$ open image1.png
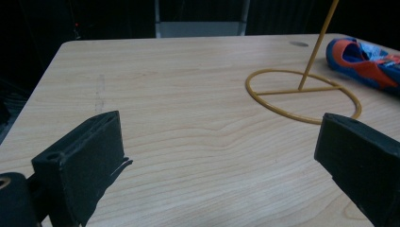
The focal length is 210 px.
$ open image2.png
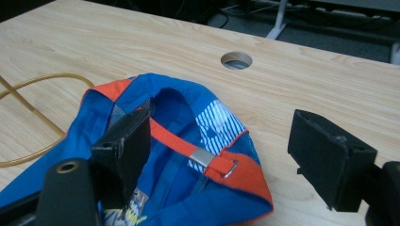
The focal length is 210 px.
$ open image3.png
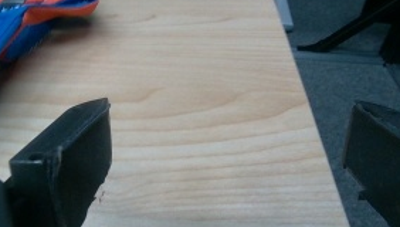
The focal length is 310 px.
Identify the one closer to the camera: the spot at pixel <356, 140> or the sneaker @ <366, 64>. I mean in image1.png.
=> The spot at pixel <356, 140> sits closer.
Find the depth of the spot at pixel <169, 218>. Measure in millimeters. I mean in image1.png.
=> Depth: 140 millimetres.
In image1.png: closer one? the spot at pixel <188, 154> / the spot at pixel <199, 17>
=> The closer one is the spot at pixel <188, 154>.
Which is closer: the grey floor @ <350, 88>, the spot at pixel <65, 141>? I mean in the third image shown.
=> That's the spot at pixel <65, 141>.
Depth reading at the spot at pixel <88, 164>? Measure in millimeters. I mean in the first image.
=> Estimated at 65 millimetres.
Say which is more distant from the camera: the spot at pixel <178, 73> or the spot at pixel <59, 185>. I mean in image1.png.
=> The spot at pixel <178, 73> sits farther back.
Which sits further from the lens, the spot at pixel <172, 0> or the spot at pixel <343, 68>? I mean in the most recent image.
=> The spot at pixel <343, 68> is more distant.
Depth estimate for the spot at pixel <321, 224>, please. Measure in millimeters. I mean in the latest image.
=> Looks like 131 millimetres.
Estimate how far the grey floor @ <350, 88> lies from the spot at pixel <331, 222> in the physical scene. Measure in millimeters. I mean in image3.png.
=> About 1128 millimetres apart.
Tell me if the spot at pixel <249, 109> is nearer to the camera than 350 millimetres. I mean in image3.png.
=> Yep.
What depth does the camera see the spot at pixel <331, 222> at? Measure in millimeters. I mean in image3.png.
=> Close to 133 millimetres.
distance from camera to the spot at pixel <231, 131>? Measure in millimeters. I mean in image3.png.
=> Close to 169 millimetres.
